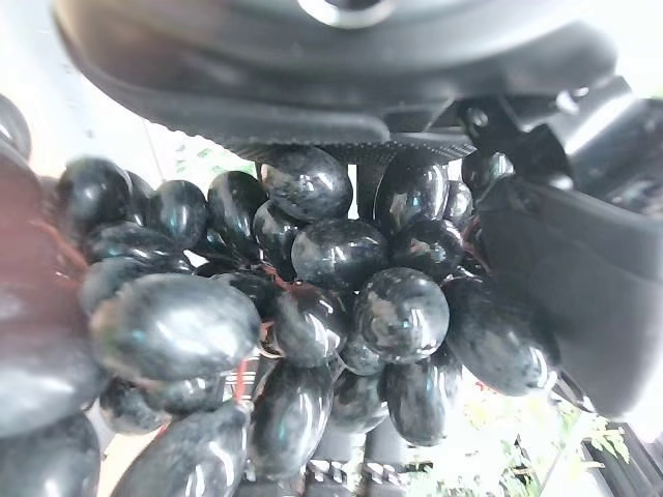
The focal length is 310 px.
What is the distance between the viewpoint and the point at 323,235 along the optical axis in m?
0.074

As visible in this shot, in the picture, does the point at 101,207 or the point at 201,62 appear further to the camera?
the point at 101,207

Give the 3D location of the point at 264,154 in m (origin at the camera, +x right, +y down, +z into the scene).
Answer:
(-0.019, -0.024, 0.072)

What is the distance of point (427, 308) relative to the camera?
71 mm

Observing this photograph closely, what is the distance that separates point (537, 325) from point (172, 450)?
0.092 m

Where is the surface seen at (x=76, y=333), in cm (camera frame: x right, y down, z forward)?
(-6.7, 1.9, 7.7)

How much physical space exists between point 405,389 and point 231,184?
77mm

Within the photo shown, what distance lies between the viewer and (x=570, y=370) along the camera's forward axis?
2.52 inches

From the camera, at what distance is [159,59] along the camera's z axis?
0.039m

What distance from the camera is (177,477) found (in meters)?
0.077

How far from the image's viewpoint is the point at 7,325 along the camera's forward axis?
0.070 metres

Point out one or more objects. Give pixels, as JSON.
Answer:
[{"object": "grapes", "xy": [332, 255]}]

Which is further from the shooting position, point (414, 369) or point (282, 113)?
point (414, 369)

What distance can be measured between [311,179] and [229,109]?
0.027 meters

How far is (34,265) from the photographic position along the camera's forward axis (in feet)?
0.281

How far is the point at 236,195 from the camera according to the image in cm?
8.9

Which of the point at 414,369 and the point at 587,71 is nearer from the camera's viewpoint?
the point at 587,71
